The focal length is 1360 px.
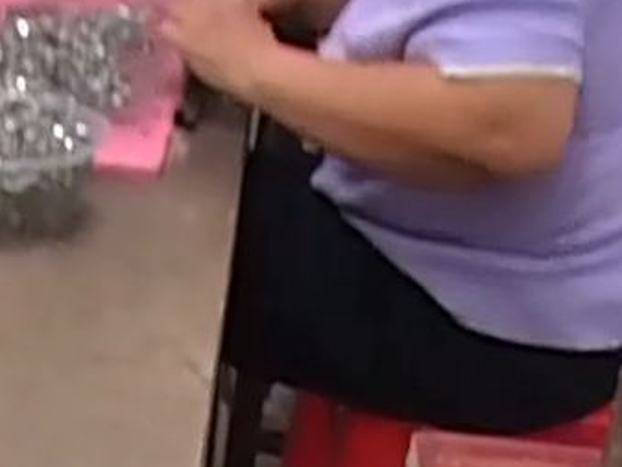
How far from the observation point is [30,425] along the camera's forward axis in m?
0.699

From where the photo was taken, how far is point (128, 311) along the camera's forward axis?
830mm

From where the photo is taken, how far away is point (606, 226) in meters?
1.190

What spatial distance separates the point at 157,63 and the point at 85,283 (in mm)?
376

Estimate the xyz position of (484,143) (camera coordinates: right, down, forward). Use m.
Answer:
(0.133, -0.070, 1.083)

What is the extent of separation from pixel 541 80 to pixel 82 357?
0.462 m

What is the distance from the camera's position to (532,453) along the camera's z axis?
2.617 ft

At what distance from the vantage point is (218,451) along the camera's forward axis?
181.4cm

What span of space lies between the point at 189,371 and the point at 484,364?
0.538 metres

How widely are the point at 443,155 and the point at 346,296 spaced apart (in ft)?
0.650

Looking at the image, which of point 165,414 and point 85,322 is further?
point 85,322

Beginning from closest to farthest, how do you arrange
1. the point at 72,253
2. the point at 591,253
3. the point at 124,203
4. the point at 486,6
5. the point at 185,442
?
the point at 185,442
the point at 72,253
the point at 124,203
the point at 486,6
the point at 591,253

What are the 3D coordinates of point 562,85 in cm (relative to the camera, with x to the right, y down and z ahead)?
(19.4, -11.6, 109.6)

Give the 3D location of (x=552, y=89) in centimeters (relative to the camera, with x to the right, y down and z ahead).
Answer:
(18.8, -11.3, 109.8)

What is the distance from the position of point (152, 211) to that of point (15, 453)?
33.6 cm

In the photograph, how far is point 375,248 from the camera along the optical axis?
1244 mm

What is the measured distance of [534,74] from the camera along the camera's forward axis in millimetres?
1054

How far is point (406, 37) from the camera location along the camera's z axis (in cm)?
110.2

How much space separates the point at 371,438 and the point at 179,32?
0.458 metres

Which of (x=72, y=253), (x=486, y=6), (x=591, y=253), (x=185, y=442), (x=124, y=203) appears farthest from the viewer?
(x=591, y=253)

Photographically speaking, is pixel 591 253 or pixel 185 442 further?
pixel 591 253

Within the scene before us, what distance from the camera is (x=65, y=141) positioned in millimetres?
912

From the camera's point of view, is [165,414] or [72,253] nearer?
[165,414]
